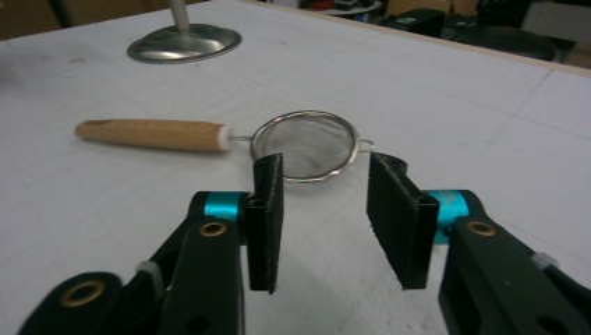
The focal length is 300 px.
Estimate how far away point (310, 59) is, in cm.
35.3
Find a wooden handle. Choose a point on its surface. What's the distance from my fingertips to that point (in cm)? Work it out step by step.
Where the fingertips would meet: at (319, 184), depth: about 11.2 cm
Wooden handle: at (163, 134), depth: about 20.8 cm
Ahead = object depth - fingertip depth = 20.8 - 11.2 = 9.6 cm
Right of the fingertips: about -9.9 cm
Down from the fingertips: about -2.9 cm
Distance = sqrt(ahead^2 + right^2 + down^2) = sqrt(9.6^2 + (-9.9)^2 + (-2.9)^2) = 14.1 cm
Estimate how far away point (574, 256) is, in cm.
14.4
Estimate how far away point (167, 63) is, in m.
0.355
